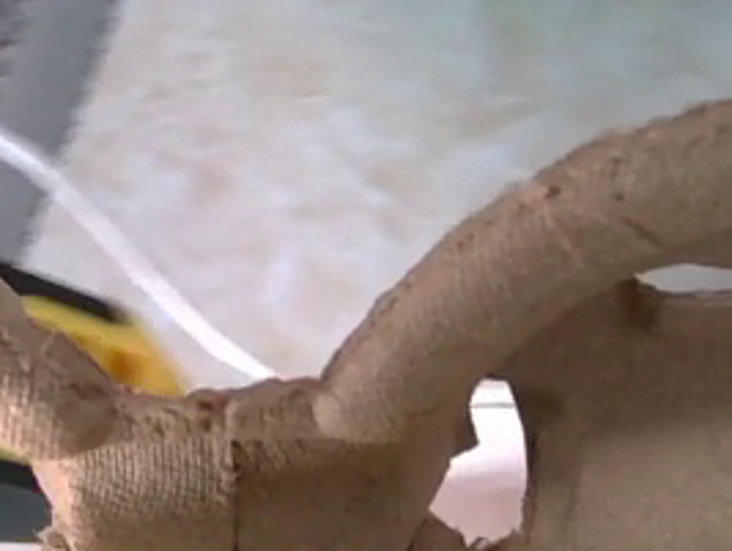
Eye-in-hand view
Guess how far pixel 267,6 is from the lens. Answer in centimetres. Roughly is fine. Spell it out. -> Sixty-six centimetres
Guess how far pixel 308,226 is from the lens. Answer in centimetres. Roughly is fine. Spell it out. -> Sixty-one centimetres
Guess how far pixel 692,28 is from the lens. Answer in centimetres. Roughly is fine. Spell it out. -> Forty-nine centimetres
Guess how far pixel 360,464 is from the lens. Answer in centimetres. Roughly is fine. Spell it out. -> Eight centimetres
